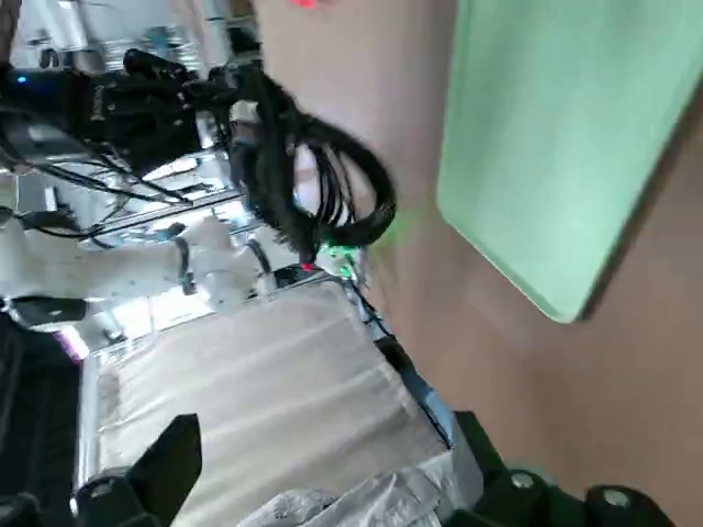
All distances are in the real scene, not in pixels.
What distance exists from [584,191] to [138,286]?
0.798m

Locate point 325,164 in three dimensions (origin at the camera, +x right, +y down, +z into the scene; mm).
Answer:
(-29, -108, 454)

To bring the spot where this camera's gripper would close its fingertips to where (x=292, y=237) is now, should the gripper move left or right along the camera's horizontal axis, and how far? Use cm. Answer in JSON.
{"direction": "left", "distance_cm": 5.3}

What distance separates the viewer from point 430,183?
0.655 metres

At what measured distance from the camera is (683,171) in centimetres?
31.2

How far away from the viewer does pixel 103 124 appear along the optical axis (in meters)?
0.382

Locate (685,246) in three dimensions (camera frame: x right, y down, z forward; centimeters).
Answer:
(25.7, -1.5, 32.5)

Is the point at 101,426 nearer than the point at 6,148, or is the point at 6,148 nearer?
the point at 6,148

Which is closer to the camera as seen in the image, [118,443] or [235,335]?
[118,443]

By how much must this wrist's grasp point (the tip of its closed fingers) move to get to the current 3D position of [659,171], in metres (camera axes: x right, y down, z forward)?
(0.247, -0.127, 0.172)

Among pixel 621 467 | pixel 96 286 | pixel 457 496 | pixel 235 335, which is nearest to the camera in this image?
pixel 621 467

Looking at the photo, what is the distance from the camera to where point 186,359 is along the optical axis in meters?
1.725

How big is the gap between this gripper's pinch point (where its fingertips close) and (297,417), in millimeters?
1485

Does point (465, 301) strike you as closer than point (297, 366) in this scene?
Yes

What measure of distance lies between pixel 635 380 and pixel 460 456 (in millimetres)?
374

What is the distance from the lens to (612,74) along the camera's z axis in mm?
336

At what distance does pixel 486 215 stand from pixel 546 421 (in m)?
0.282

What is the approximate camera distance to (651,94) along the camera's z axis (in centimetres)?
31.4

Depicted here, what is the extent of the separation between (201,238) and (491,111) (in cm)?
68.8

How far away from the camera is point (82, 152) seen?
38.1 centimetres

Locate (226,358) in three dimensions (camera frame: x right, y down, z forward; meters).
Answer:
(-0.512, 0.378, 1.725)

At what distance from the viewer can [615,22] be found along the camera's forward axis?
0.323 meters

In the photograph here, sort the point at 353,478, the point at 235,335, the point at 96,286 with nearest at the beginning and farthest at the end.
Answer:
1. the point at 96,286
2. the point at 353,478
3. the point at 235,335

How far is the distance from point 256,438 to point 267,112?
1356 millimetres

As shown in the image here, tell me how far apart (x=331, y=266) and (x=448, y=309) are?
416mm

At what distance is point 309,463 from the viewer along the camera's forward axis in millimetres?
1435

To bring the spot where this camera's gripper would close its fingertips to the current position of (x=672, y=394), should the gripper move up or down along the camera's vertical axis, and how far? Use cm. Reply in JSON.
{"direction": "down", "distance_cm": 6.0}
